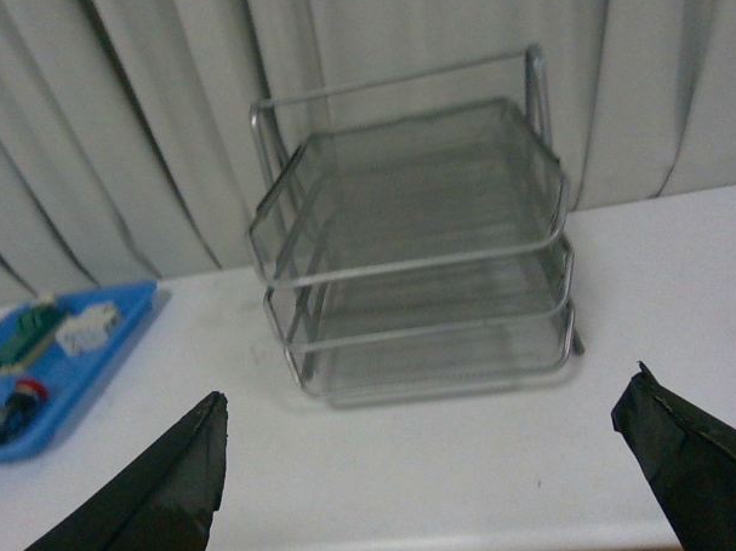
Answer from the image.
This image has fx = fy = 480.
**From this vantage point, how far off is the red-capped black button at (16, 405)?
A. 31.9 centimeters
B. 19.0 centimeters
C. 53.7 centimeters**
C. 53.7 centimeters

**Can you see whether the spot at pixel (84, 304) or the spot at pixel (702, 182) is farther from the camera?
A. the spot at pixel (702, 182)
B. the spot at pixel (84, 304)**
B. the spot at pixel (84, 304)

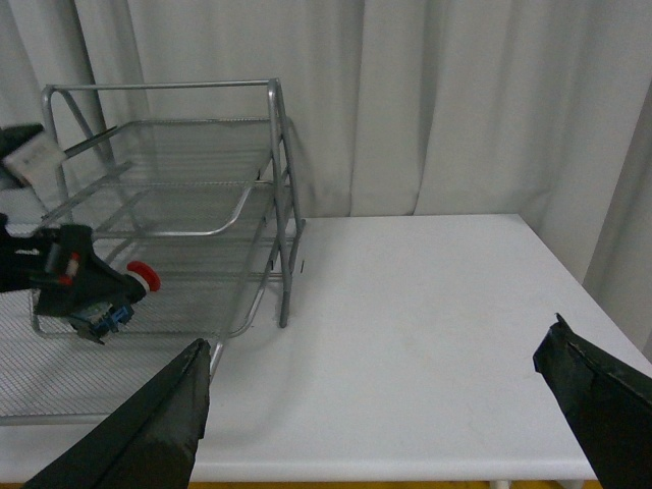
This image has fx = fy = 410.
**From this vantage point, how far off is the spot at pixel (279, 285)?
A. 116.8 centimeters
B. 55.4 centimeters
C. 80.4 centimeters**
B. 55.4 centimeters

**Can you see whether the spot at pixel (625, 455) or the spot at pixel (341, 29) is farther from the camera?
A. the spot at pixel (625, 455)
B. the spot at pixel (341, 29)**
B. the spot at pixel (341, 29)

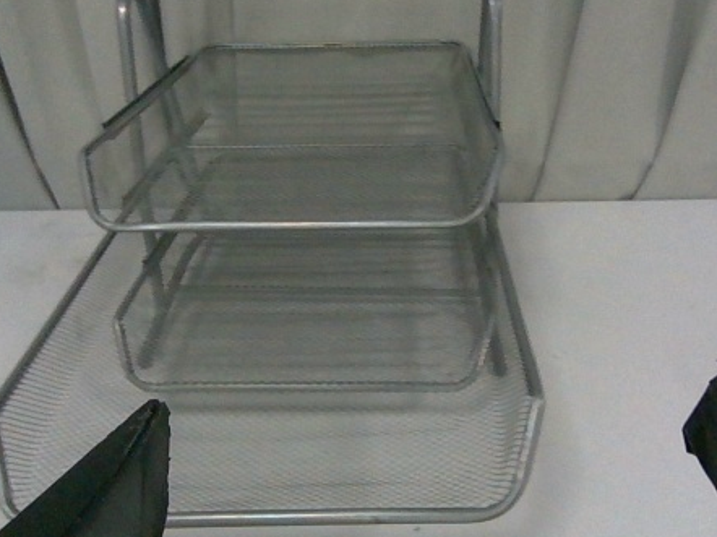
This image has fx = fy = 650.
**From this vantage point, how far off is the spot at pixel (406, 101)?
A. 6.9 centimeters
B. 30.5 centimeters
C. 14.5 centimeters
D. 64.1 centimeters**
D. 64.1 centimeters

**Can you see whether the spot at pixel (566, 240) or the spot at pixel (378, 437) is farther from the camera?
A. the spot at pixel (566, 240)
B. the spot at pixel (378, 437)**
A. the spot at pixel (566, 240)

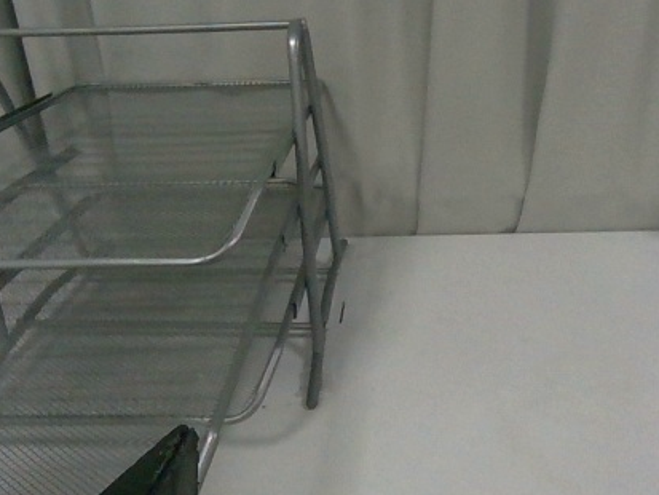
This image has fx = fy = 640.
**From this vantage point, how far off is the spot at pixel (305, 178)?
A. 26.8 centimeters
B. 49.2 centimeters
C. 14.6 centimeters**
B. 49.2 centimeters

**Can you see whether the spot at pixel (69, 321) or the spot at pixel (433, 419) is farther from the camera?
A. the spot at pixel (69, 321)
B. the spot at pixel (433, 419)**
A. the spot at pixel (69, 321)

